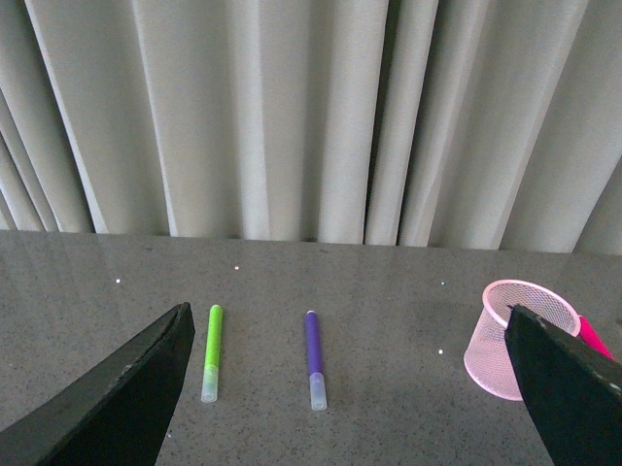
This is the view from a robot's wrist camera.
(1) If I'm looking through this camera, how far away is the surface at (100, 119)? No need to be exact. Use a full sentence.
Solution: The camera sees the surface at (100, 119) at a depth of 56cm.
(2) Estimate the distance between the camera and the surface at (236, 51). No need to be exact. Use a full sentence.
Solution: The z-distance from the camera to the surface at (236, 51) is 52cm.
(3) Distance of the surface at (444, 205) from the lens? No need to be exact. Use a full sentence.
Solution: The surface at (444, 205) sits 67cm from the camera.
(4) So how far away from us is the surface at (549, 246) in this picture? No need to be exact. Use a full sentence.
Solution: The surface at (549, 246) is at a depth of 68cm.
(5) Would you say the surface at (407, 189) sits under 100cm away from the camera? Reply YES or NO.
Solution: YES
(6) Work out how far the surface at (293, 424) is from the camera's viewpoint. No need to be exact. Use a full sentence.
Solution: The range from the camera to the surface at (293, 424) is 38cm.
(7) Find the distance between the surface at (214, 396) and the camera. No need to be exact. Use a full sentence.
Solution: The camera sees the surface at (214, 396) at a depth of 39cm.
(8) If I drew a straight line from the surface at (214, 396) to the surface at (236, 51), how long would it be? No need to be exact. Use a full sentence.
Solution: Going straight from the surface at (214, 396) to the surface at (236, 51) covers 43cm.
